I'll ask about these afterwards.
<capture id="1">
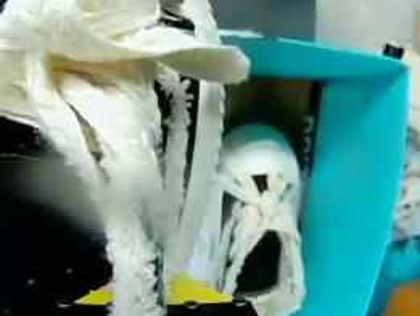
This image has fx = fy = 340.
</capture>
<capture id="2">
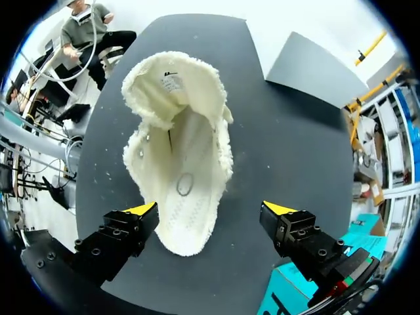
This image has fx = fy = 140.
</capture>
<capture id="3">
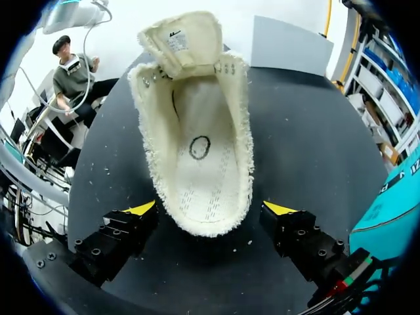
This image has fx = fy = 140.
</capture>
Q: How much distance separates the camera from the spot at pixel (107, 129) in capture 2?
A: 21.0 cm
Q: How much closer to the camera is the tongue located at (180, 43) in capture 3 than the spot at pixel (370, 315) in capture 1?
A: 117.0 cm
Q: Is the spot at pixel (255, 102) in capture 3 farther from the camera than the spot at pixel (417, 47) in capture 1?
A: no
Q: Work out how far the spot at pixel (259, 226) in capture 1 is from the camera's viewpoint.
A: 30.5 cm
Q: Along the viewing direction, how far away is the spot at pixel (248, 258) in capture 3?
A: 10.0 cm
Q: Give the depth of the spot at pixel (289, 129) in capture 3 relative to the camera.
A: 17.3 cm
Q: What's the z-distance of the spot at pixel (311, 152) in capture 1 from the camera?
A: 36.8 cm
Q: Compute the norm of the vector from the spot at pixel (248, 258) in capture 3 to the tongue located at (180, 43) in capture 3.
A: 23.9 cm
